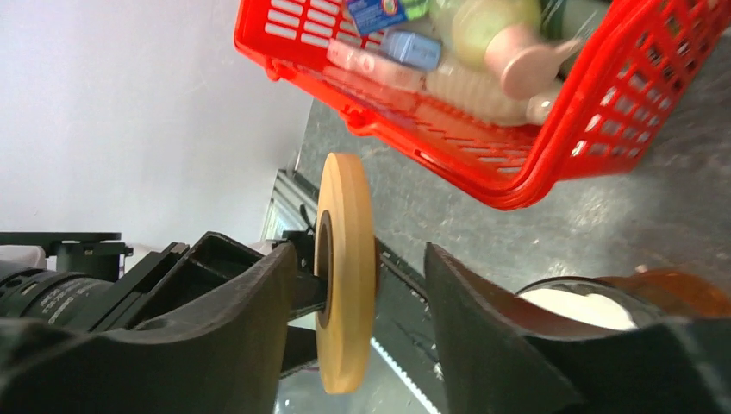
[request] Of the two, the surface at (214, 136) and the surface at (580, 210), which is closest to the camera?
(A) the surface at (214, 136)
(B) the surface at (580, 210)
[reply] B
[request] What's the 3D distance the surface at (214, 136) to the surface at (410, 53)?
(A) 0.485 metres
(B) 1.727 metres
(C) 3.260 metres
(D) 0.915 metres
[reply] A
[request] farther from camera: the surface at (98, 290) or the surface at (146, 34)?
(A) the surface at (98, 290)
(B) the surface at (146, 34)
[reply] B
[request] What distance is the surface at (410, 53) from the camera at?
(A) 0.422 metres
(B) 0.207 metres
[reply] A
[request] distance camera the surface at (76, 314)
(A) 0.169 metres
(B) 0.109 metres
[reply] A
